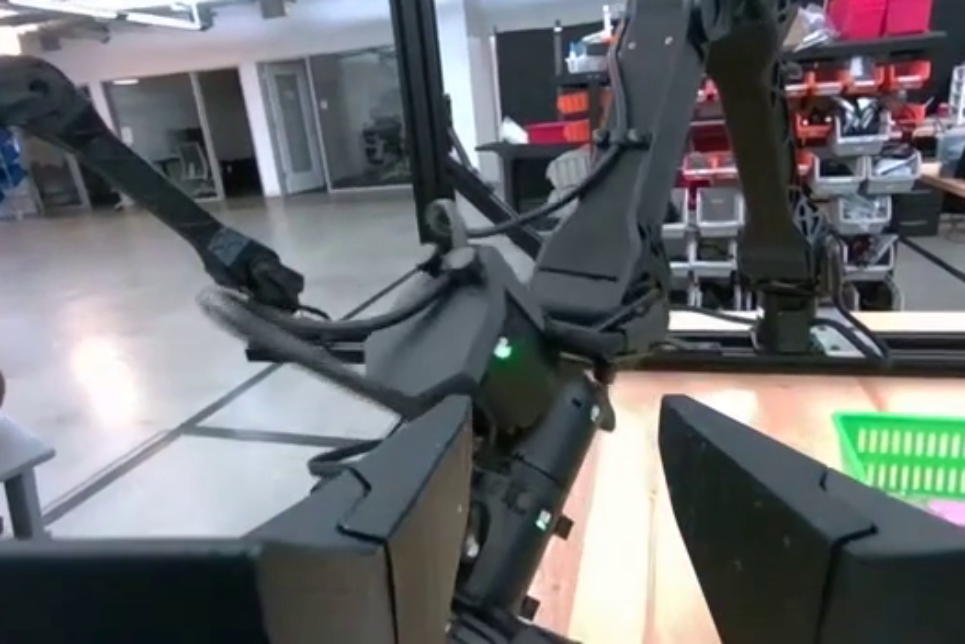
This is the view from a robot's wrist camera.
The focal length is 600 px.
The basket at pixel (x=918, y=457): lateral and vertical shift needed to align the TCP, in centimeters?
27.3 cm right and 17.9 cm down
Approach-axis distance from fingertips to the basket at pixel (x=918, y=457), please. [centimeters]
25.1 cm
